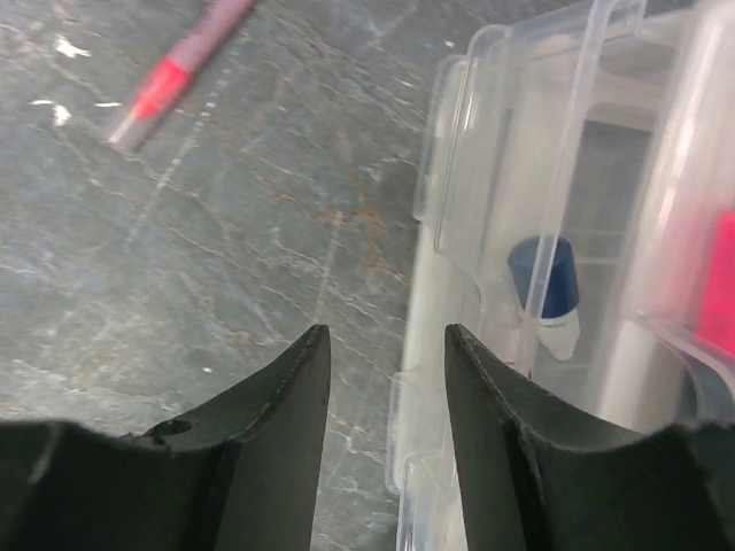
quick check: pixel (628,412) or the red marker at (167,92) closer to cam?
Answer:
Closer: pixel (628,412)
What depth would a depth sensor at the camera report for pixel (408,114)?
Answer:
231 millimetres.
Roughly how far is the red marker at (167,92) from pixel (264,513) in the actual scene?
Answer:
About 173 millimetres apart.
